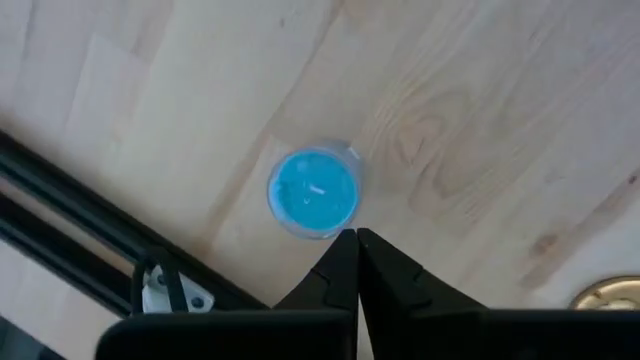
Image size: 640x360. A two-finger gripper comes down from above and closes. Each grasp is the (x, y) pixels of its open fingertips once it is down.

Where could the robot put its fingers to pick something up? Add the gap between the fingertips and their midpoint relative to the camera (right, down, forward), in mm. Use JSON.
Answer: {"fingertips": [[274, 151], [369, 209]], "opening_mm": 73, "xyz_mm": [0, -2, 211]}

